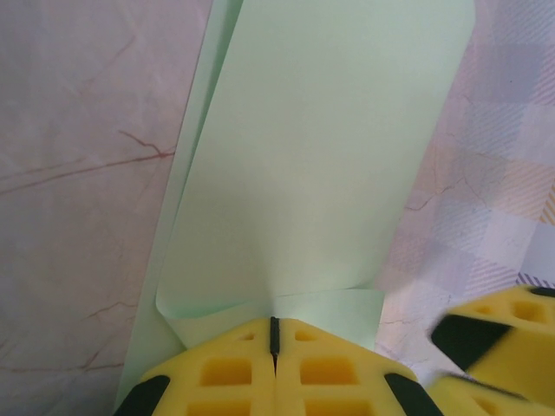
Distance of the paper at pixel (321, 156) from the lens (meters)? The estimated depth of the paper at pixel (321, 156) from the camera is 0.088 meters.
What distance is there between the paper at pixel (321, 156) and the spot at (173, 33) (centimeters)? The direct distance between the paper at pixel (321, 156) and the spot at (173, 33) works out to 4.7 centimeters.
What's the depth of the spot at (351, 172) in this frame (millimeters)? The spot at (351, 172) has a depth from the camera of 100 millimeters.
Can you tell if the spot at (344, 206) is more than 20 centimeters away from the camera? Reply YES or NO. NO
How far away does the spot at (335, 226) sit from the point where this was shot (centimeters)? The z-distance from the camera to the spot at (335, 226) is 10.3 centimeters.
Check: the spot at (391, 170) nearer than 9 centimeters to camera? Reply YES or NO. NO
